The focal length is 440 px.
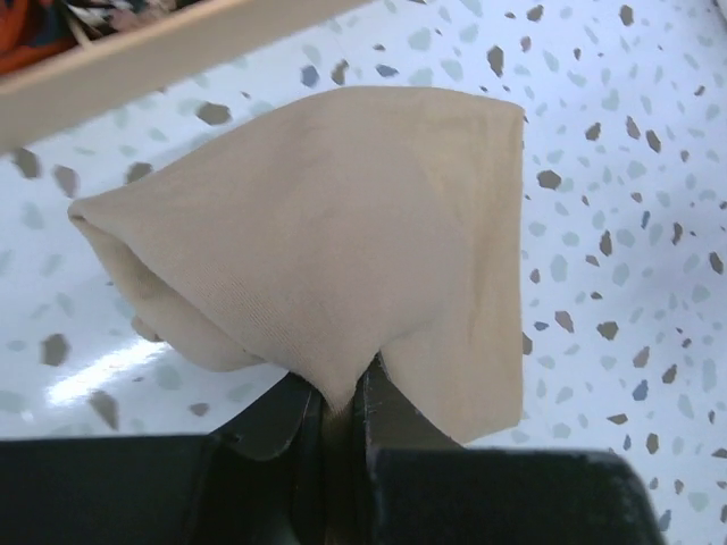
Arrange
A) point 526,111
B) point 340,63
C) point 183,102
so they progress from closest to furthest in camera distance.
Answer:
point 183,102, point 340,63, point 526,111

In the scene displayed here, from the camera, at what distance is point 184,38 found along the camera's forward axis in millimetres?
250

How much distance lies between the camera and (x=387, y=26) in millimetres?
325

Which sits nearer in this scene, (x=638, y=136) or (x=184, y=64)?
(x=184, y=64)

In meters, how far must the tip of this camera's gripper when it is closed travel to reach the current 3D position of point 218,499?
0.115

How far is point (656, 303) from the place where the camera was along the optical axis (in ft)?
1.188

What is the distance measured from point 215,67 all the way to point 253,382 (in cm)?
20.8

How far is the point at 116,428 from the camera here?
0.854 ft

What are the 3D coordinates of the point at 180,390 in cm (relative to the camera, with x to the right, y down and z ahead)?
(-11.7, 7.0, 27.0)

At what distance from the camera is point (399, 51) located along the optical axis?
326 mm

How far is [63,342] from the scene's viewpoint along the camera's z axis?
0.845 ft

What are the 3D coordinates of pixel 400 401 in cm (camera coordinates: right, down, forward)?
(0.6, 2.6, 9.2)

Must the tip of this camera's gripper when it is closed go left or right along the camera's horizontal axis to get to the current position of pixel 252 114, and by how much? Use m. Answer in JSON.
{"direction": "left", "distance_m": 0.071}

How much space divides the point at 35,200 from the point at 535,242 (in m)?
0.336

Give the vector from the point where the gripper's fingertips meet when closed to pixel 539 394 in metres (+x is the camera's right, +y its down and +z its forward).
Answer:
(0.134, 0.064, 0.181)

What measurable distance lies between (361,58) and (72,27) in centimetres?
17.6

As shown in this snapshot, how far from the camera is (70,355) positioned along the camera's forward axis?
258 mm

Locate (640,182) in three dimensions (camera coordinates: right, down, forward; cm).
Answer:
(22.6, -7.9, 36.9)

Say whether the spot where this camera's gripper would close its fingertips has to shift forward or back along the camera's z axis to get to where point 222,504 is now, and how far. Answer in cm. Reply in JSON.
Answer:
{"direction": "back", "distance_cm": 11.4}

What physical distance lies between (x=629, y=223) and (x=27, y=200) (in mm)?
430

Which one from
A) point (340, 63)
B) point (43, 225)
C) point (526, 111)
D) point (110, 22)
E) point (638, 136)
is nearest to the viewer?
point (110, 22)

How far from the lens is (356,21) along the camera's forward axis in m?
0.319

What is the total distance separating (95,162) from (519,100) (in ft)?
1.000

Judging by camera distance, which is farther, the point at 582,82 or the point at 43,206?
the point at 582,82

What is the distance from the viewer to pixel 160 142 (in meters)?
0.280

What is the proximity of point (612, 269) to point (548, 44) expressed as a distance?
190mm

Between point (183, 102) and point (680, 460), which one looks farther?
point (680, 460)
